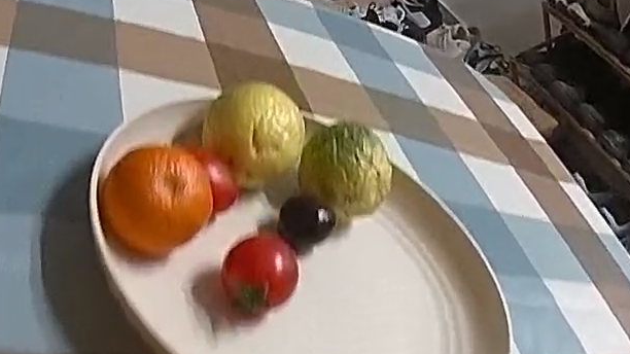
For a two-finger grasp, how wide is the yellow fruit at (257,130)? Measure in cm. 4.7 cm.
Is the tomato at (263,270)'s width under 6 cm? Yes.
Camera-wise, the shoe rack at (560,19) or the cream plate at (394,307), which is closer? The cream plate.
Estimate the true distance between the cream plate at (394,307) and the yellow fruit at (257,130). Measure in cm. 10.6 cm.
